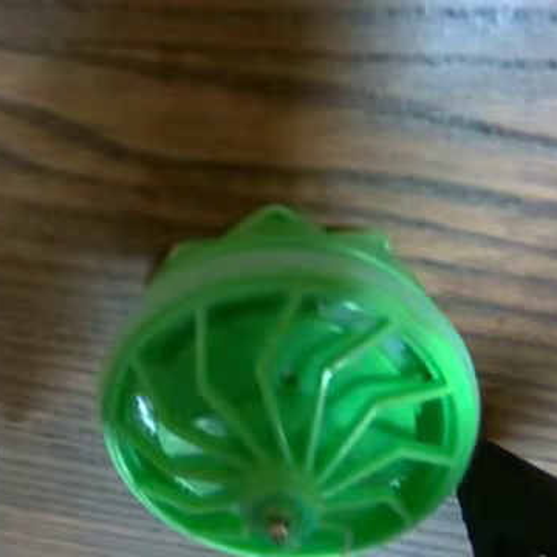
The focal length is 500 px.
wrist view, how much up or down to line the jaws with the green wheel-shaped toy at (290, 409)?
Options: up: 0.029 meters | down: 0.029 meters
up: 0.029 meters
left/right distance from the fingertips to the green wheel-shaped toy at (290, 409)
right: 0.009 meters
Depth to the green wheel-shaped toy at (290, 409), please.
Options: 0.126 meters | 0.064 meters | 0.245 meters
0.064 meters
